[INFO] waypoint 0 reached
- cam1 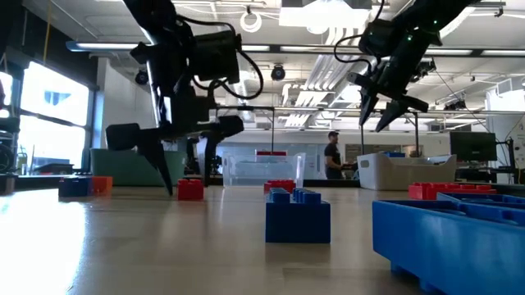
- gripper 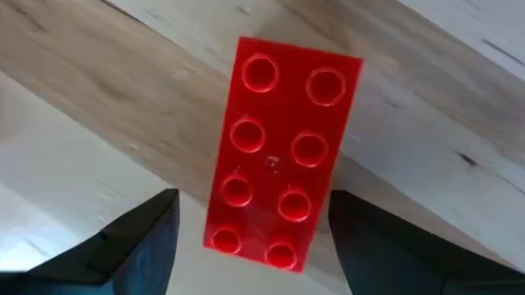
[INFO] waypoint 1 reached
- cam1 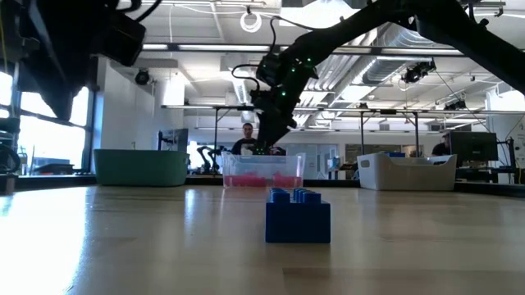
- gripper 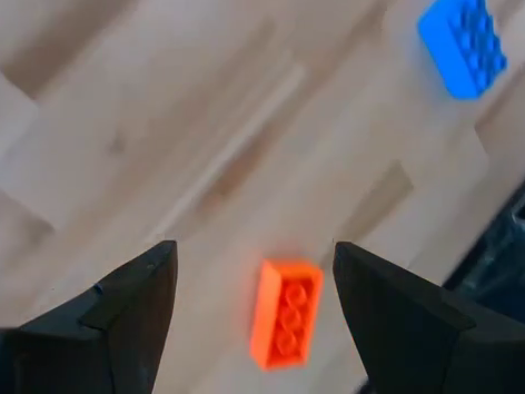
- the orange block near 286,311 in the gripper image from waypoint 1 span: 0.071 m.
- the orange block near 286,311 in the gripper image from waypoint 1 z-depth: 0.225 m.
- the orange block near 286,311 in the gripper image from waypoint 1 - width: 0.039 m.
